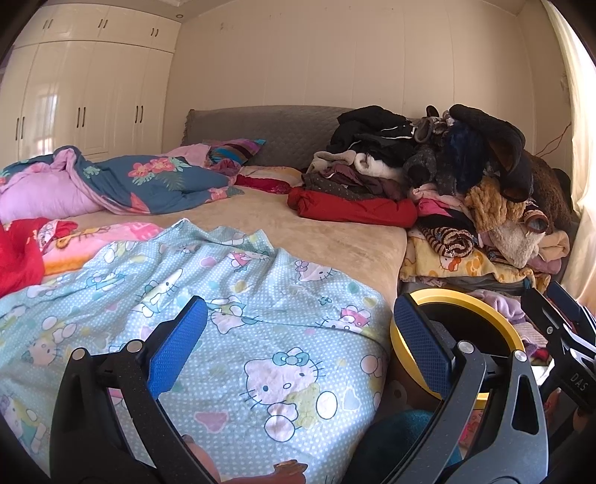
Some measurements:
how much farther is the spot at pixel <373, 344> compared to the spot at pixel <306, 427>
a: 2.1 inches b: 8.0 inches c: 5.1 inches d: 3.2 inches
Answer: c: 5.1 inches
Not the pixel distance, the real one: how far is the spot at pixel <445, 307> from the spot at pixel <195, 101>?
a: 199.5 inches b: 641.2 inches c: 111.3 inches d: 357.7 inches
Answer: c: 111.3 inches
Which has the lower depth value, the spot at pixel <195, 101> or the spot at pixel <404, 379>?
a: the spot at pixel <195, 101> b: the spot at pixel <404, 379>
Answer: b: the spot at pixel <404, 379>
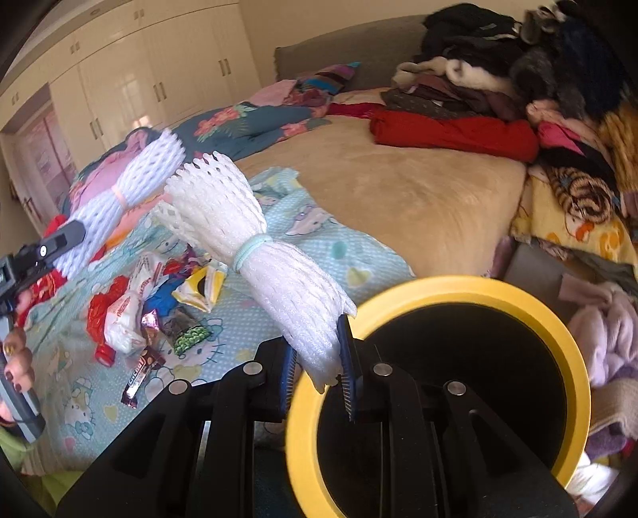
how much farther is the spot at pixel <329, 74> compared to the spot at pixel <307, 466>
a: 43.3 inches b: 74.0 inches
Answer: a: 43.3 inches
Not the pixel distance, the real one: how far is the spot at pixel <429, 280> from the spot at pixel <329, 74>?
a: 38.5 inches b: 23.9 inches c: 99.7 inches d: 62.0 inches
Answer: d: 62.0 inches
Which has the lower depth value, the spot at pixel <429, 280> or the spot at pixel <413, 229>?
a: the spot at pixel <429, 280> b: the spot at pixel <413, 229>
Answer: a: the spot at pixel <429, 280>
